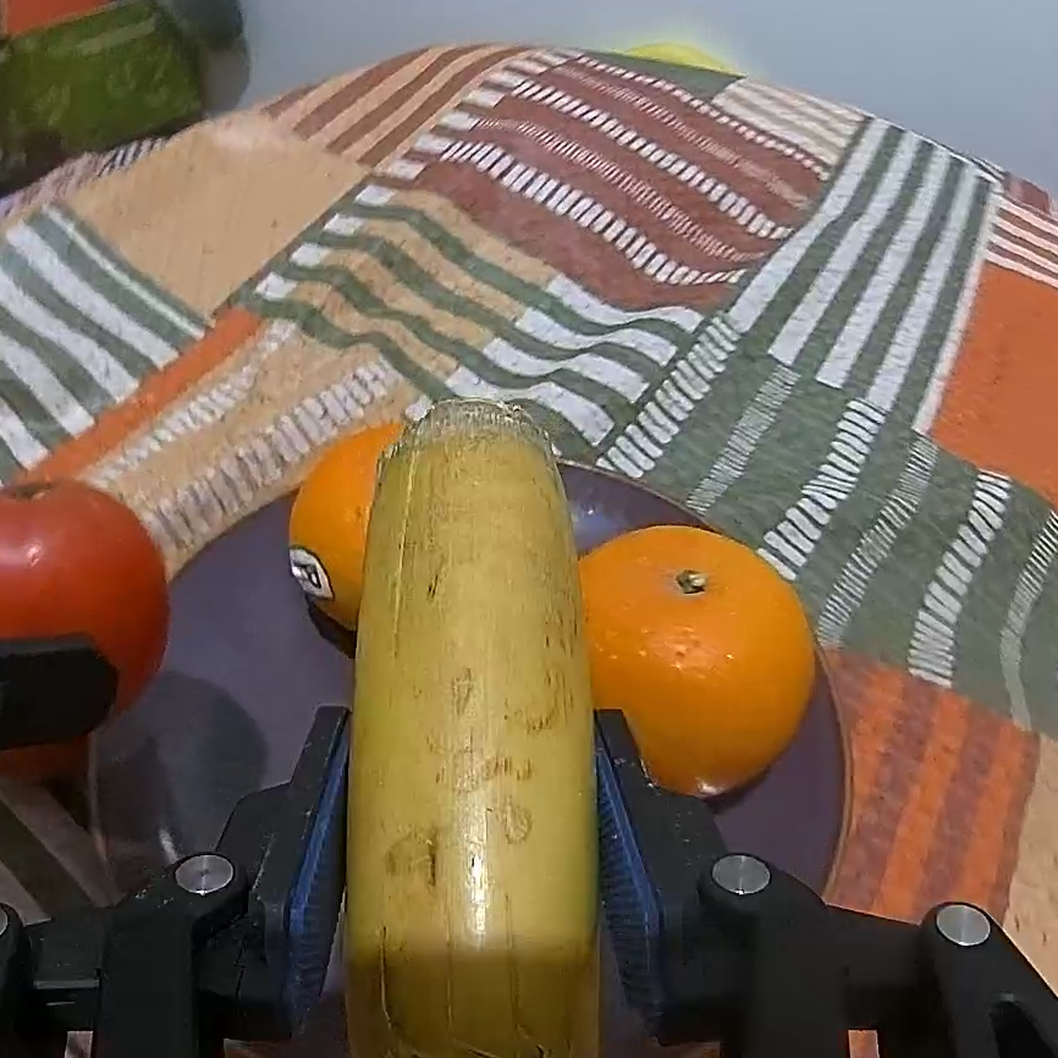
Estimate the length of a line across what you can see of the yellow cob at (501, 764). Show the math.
Physical size ≈ 3.2 cm
Endpoints: (349, 767), (591, 763)
Apparent size = √((591 − 349)² + (767 − 763)²) = 242 px
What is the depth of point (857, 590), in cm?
23.9
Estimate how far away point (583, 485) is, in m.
0.23
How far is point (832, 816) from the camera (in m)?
0.16
